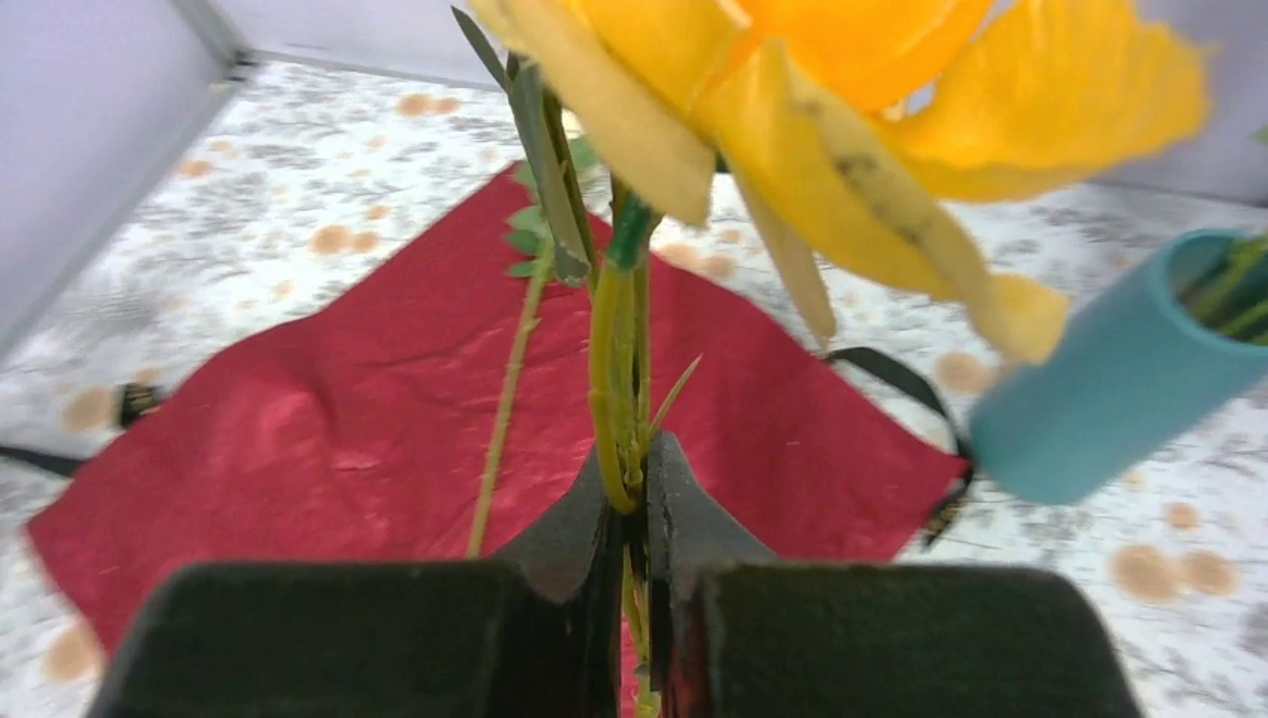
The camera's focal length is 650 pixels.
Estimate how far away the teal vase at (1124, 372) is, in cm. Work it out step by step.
Real size ≈ 8.6 cm
Endpoints: (1082, 310), (1170, 439)
Size in pixels = √((1170 − 1082)² + (439 − 310)²) = 156 px
Distance from the camera = focal length × real size / size in pixels = 650 × 8.6 / 156 = 35.8 cm
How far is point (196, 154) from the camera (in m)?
0.746
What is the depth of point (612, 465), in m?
0.111
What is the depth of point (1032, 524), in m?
0.463
